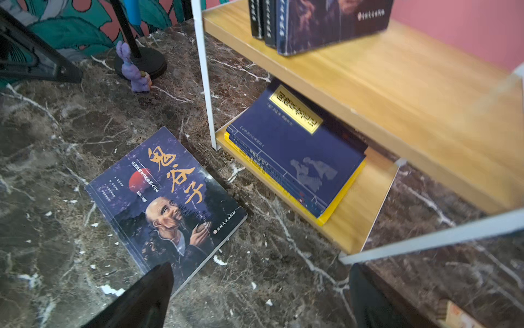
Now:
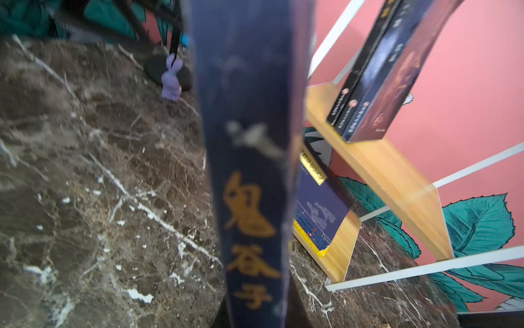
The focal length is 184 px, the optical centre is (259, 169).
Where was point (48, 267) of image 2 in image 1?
[35, 274]
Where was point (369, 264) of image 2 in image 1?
[419, 221]
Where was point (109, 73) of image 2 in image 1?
[83, 87]
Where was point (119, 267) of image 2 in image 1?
[93, 266]
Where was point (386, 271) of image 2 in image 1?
[450, 225]
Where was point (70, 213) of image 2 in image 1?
[52, 224]
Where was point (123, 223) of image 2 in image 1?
[96, 225]
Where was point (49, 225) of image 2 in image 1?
[35, 238]
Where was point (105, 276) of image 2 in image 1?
[81, 276]
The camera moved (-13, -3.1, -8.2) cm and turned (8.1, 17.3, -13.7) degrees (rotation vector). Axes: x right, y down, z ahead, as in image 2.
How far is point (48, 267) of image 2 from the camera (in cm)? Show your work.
Same point in image 1: (35, 274)
Lens distortion: small, but non-square pixels can throw off triangulation
Depth by eye ≈ 20.3 cm
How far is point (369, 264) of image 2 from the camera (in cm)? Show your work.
Same point in image 1: (419, 221)
Lens distortion: small, but non-square pixels can throw off triangulation
Depth by eye ≈ 46.7 cm
